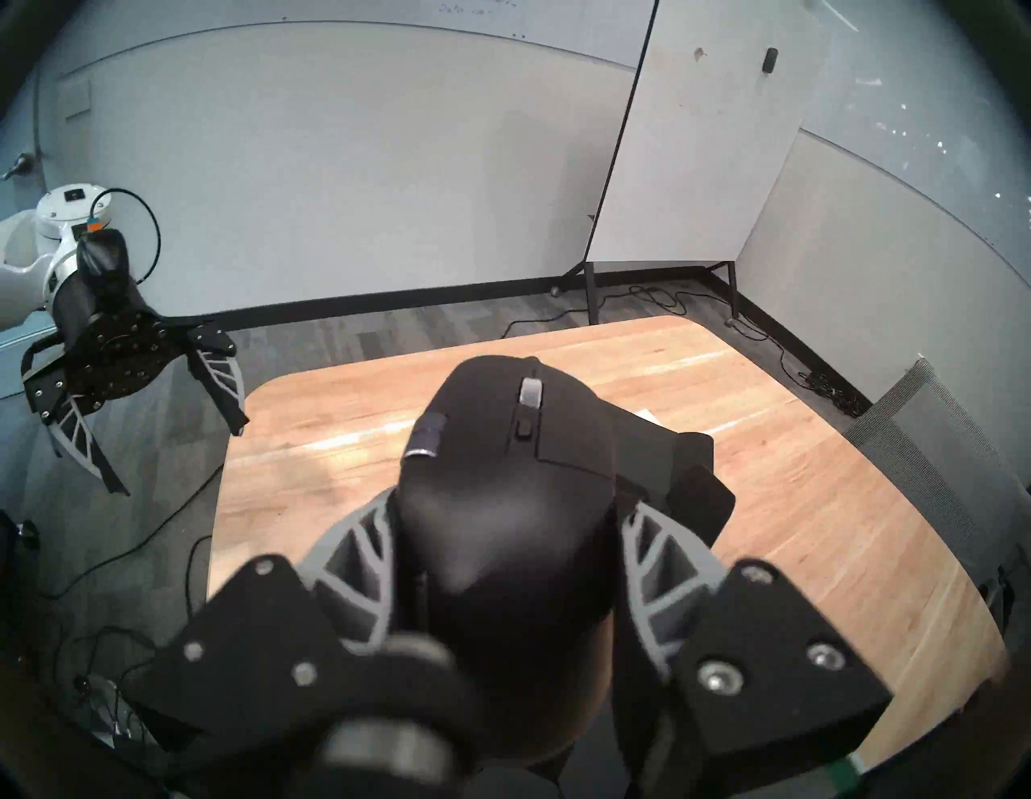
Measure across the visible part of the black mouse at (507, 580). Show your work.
Physical span ≈ 11.6 cm
Opposite edges: (501, 356), (512, 761)
Span in pixels = sqrt((512 - 501)^2 + (761 - 356)^2) = 405 px
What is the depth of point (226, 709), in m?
0.04
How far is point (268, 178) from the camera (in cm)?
134.0
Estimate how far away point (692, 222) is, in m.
2.06
